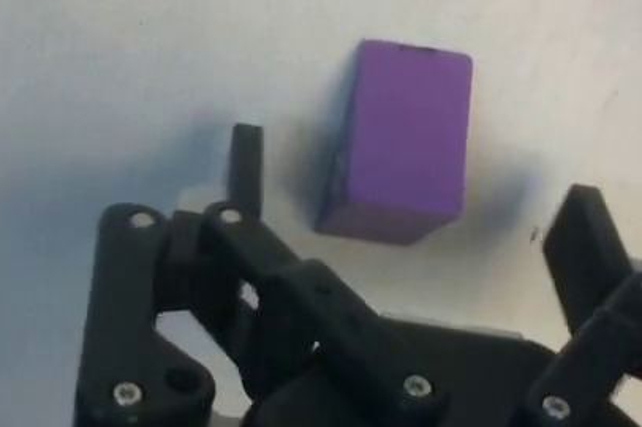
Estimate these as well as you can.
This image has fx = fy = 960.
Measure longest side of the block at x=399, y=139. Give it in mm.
53 millimetres
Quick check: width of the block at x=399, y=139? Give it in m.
0.030 metres
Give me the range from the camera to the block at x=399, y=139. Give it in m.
0.232 metres
